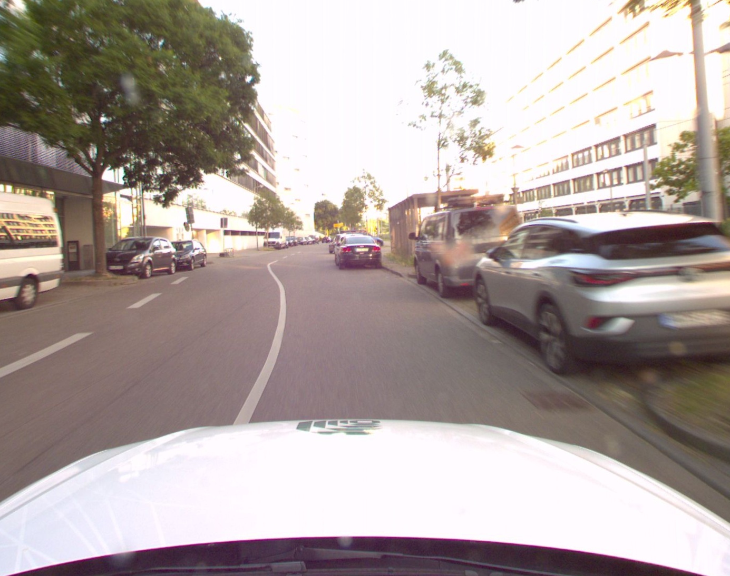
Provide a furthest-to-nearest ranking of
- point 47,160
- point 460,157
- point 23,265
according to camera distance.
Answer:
1. point 47,160
2. point 460,157
3. point 23,265

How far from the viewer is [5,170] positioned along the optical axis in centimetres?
1571

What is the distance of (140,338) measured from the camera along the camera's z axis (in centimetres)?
753

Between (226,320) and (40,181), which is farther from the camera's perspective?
(40,181)

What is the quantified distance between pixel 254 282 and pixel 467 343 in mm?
10365

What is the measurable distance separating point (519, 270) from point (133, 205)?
90.2 ft

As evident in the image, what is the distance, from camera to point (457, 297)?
11.4 m

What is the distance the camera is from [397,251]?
85.9 feet

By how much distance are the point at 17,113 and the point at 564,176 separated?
65.6 m

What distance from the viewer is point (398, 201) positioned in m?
24.1

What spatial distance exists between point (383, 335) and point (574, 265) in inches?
128

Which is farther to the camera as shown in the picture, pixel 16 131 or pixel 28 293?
pixel 16 131

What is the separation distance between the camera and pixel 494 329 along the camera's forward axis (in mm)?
7829

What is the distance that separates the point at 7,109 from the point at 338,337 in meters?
9.94

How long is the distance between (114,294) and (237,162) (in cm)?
732

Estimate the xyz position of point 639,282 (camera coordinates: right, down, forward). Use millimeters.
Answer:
(2422, -71, 4728)

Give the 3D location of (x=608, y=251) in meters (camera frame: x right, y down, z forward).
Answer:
(2.22, -0.34, 4.83)

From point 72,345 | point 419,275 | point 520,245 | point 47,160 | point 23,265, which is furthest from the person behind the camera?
point 47,160

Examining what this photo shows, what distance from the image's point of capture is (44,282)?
11753 millimetres

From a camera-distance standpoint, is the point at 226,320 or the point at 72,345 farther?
the point at 226,320

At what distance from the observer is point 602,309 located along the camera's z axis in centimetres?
478

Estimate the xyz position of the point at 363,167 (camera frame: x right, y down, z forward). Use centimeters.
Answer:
(-12, -1042, 4364)

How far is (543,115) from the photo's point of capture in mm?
71414
